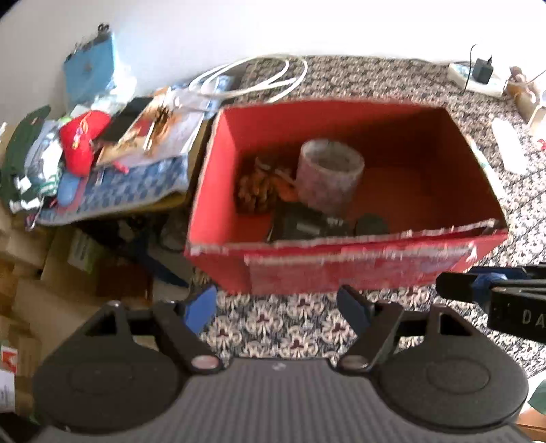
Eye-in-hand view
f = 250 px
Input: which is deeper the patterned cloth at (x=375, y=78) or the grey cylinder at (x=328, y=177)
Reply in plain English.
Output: Of the patterned cloth at (x=375, y=78) and the grey cylinder at (x=328, y=177), the more distant from the viewpoint is the patterned cloth.
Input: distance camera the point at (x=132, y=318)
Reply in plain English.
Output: The camera is separated from the point at (x=132, y=318) by 82 mm.
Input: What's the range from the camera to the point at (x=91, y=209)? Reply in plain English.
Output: The photo places the point at (x=91, y=209) at a depth of 423 mm.
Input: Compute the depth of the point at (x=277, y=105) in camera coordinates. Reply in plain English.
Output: Relative to the camera, the point at (x=277, y=105) sits at a depth of 278 mm.
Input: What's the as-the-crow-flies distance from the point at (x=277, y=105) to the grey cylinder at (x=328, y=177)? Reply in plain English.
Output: Measured point to point, the point at (x=277, y=105) and the grey cylinder at (x=328, y=177) are 107 mm apart.
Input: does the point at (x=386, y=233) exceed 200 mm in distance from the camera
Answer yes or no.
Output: yes
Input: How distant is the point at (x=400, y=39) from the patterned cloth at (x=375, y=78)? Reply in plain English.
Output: distance from the patterned cloth at (x=375, y=78) to the point at (x=400, y=39) is roughly 197 mm
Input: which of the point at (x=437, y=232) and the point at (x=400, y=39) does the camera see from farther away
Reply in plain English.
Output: Checking the point at (x=437, y=232) against the point at (x=400, y=39), the farther from the camera turns out to be the point at (x=400, y=39).
